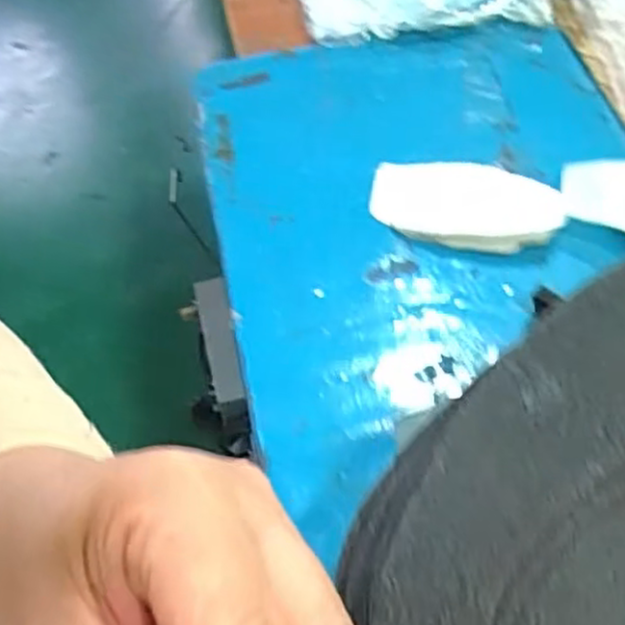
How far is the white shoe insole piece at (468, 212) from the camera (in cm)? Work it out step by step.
Opposite edges: (370, 190), (566, 222)
Actual span ~ 11.0 cm
Span in the image = sqrt((566 - 370)**2 + (222 - 190)**2) = 199 px
Focal length ~ 740 px
Distance from the camera = focal length * actual span / span in the image = 740 * 11.0 / 199 = 40.9 cm
